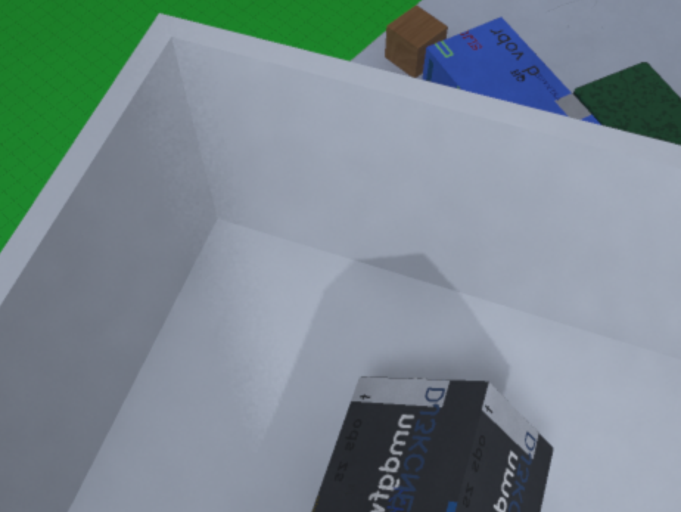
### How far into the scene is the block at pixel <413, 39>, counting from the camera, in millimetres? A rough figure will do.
563 millimetres

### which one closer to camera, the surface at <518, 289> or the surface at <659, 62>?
the surface at <518, 289>

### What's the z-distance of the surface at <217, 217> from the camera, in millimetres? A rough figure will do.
518 millimetres

